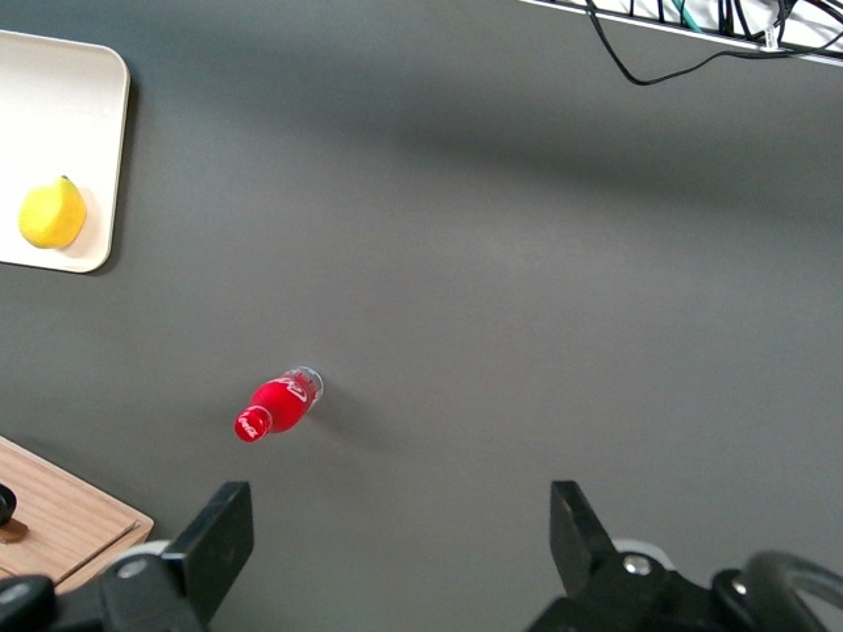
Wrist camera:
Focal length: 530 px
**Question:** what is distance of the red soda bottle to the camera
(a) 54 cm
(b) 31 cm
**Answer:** a

